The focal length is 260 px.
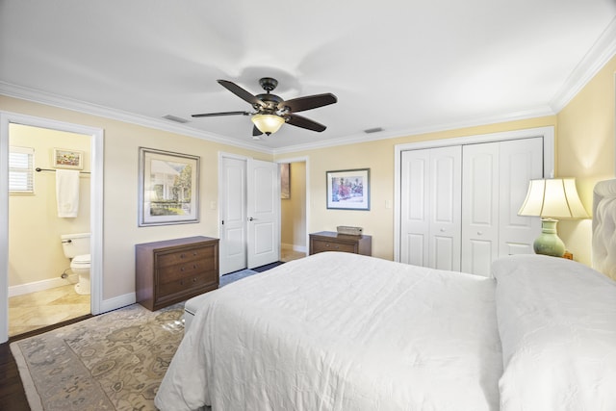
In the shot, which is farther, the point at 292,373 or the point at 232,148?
the point at 232,148

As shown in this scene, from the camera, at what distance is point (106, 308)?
2945mm

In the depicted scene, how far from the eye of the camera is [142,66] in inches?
78.8

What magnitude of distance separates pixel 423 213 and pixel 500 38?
235cm

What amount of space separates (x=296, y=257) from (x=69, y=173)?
4029 millimetres

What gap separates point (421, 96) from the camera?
2.56 metres

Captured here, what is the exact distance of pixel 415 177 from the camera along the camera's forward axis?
3.70 metres

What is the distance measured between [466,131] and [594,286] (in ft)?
8.91

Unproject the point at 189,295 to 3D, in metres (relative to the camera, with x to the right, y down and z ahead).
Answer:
(-1.53, 1.16, 3.31)

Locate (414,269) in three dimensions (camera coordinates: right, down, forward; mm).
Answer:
(867, 526, 2100)

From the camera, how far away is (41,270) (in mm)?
3566

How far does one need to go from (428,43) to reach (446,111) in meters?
1.49

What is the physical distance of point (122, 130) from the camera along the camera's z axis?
308 centimetres

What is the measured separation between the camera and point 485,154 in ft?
10.6

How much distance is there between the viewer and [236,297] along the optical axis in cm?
149

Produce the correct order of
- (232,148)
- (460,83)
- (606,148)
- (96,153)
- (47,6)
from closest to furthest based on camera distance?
(47,6)
(606,148)
(460,83)
(96,153)
(232,148)

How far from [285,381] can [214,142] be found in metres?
3.69

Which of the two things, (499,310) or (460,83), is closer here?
(499,310)

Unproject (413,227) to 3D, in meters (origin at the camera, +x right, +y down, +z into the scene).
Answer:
(1.52, 0.32, 3.72)

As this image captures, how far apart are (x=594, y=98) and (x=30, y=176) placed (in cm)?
611

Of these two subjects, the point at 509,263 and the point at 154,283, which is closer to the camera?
the point at 509,263

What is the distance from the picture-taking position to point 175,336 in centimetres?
243

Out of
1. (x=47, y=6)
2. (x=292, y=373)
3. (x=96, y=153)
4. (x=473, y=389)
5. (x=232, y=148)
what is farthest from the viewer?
(x=232, y=148)
